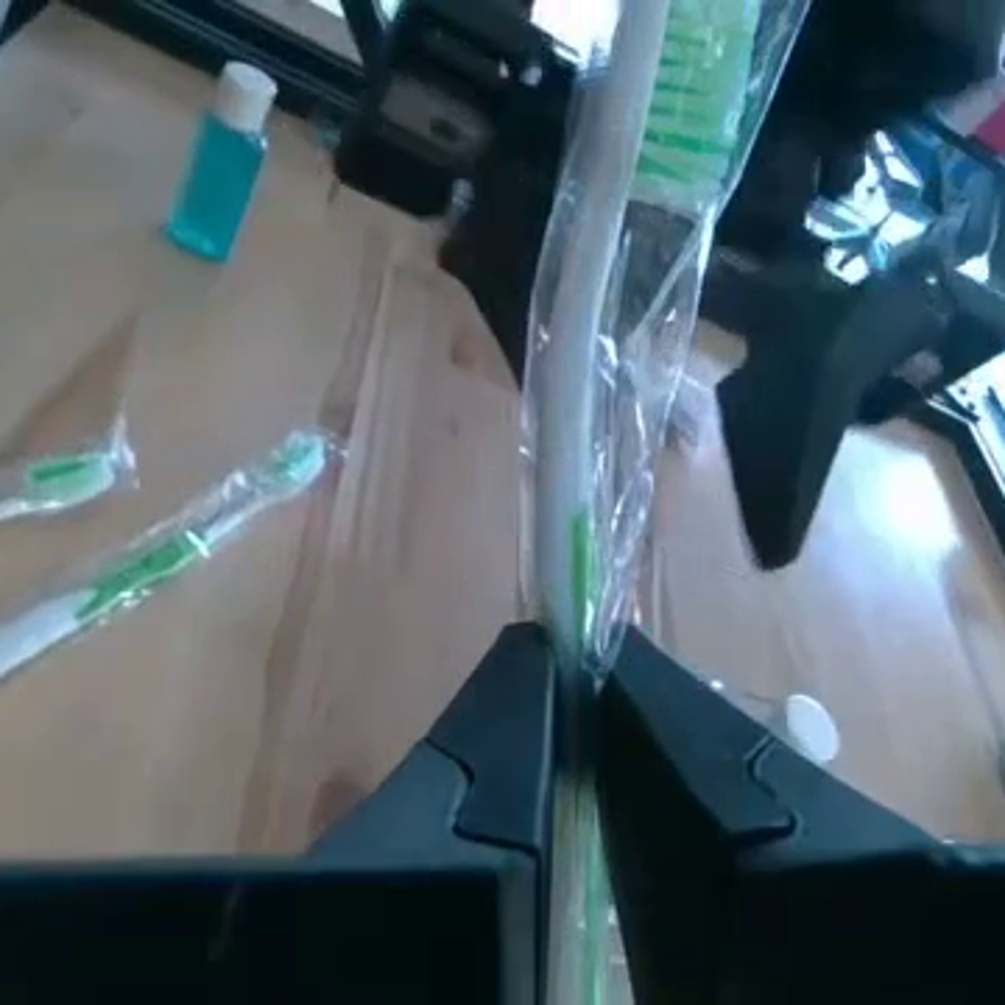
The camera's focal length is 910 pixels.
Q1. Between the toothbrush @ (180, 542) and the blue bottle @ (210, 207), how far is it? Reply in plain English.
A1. roughly 182 millimetres

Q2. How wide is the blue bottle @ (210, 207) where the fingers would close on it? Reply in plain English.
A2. 31 millimetres or so.

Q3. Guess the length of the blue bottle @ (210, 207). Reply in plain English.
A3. About 90 millimetres.

